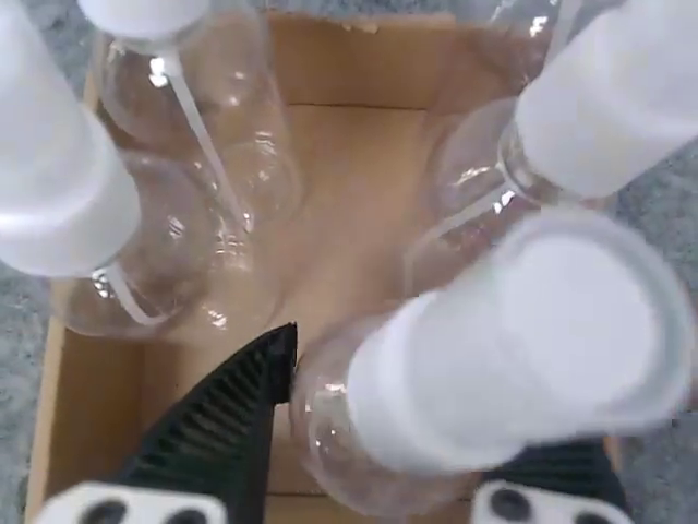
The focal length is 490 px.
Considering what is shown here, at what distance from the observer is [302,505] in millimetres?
178

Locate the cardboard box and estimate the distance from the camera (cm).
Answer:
(360, 66), 18.8 cm

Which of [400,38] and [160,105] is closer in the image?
[160,105]

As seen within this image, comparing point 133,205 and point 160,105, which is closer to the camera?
point 133,205

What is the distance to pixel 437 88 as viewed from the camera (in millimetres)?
200

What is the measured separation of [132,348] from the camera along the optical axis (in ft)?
0.585

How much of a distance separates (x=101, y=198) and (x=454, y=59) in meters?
0.147

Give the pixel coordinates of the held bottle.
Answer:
(328, 438)

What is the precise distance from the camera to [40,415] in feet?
0.432

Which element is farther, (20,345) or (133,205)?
(20,345)

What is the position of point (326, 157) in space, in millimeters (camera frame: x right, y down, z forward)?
(-14, -45, 210)

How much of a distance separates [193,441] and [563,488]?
6.4 cm

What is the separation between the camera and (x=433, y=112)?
0.211 meters

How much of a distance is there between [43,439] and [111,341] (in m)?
0.039

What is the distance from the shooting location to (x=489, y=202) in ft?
0.354

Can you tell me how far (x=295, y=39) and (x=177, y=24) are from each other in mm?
90

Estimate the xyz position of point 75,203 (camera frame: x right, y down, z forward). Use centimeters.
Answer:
(-3.9, -0.8, 6.8)

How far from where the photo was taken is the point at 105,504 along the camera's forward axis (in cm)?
7.2

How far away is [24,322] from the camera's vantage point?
198mm
